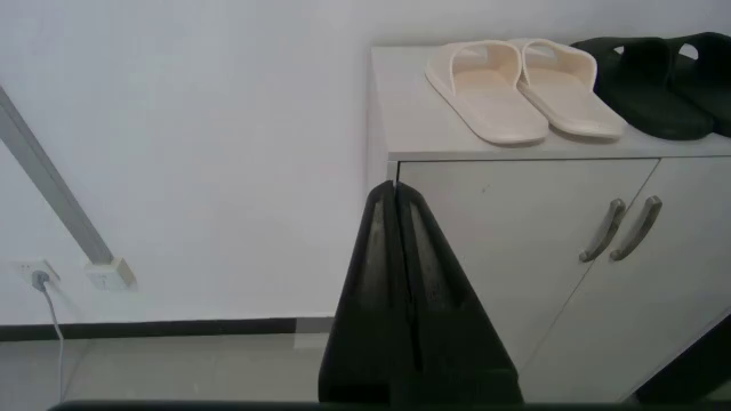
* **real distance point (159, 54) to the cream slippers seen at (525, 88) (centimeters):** 55
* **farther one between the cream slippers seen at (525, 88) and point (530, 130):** cream slippers seen at (525, 88)
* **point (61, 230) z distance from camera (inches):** 31
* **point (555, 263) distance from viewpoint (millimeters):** 483
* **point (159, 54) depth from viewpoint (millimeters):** 590
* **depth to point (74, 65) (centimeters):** 60
